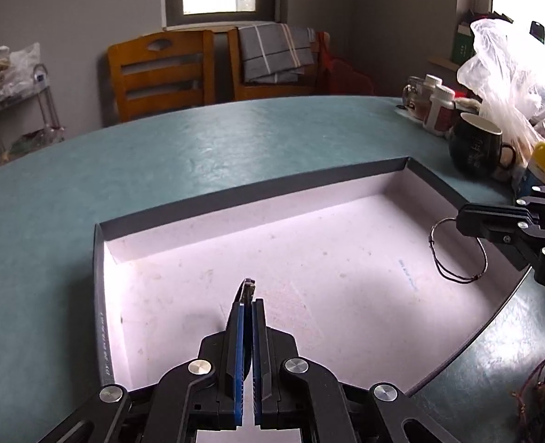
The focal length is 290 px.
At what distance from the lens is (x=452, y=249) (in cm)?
22.7

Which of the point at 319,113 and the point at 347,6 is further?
the point at 347,6

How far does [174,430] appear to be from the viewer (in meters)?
0.049

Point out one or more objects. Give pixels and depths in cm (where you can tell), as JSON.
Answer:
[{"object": "plastic bag", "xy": [504, 69]}, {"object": "white floor", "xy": [342, 282], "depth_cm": 19.3}]

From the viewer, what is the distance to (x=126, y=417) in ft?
0.180

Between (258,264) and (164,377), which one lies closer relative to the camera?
(164,377)

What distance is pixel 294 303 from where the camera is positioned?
0.177 meters

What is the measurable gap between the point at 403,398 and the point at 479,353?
0.151 metres

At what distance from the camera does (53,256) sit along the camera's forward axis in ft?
0.641

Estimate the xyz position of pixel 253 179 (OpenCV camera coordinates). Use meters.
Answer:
(-0.020, -0.044, 0.295)

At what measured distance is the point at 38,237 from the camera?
0.694ft

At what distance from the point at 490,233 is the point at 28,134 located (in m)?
1.301

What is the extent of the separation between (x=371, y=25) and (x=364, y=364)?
141.5cm

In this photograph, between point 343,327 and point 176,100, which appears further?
point 176,100

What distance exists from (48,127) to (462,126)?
119.1 centimetres

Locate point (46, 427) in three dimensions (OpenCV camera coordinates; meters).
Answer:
(-0.129, 0.118, 0.092)

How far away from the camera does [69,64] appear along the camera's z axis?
800 millimetres

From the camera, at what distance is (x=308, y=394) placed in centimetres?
6.5
